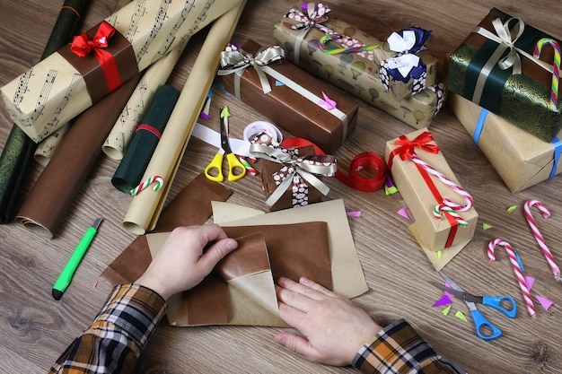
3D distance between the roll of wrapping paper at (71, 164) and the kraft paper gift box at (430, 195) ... 63 centimeters
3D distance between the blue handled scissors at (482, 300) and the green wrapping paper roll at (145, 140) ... 65 centimeters
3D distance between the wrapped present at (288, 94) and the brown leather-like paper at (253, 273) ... 35 centimeters
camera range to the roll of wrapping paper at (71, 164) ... 180 centimeters
